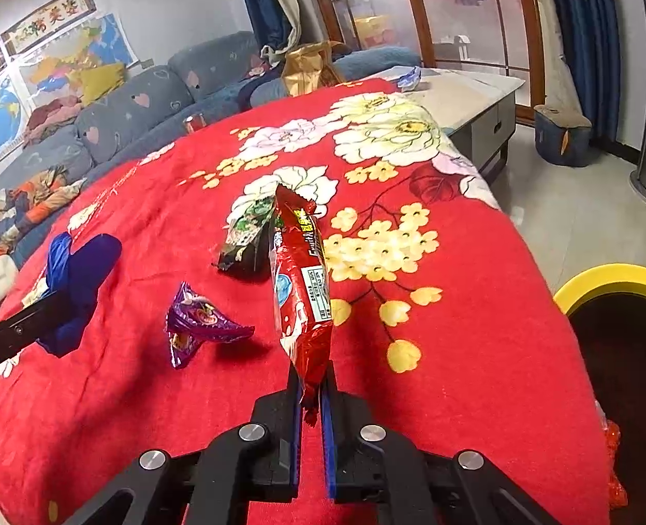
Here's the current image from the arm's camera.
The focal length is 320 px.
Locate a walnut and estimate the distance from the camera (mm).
not in this picture
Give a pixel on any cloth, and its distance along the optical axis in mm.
(443, 366), 136 mm
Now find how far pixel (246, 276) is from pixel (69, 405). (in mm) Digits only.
184
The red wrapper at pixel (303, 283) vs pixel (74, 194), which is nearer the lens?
red wrapper at pixel (303, 283)
